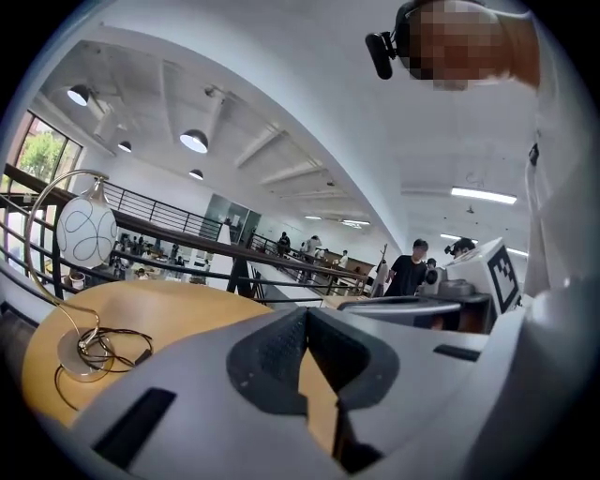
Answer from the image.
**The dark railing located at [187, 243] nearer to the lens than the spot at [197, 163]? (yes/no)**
yes

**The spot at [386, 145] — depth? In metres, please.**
about 2.243 metres

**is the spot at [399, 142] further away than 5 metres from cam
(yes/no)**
no

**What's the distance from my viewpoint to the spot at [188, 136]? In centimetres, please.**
about 157.6 centimetres

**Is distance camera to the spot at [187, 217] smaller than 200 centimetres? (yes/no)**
no

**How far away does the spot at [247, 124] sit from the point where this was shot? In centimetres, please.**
about 295.1 centimetres

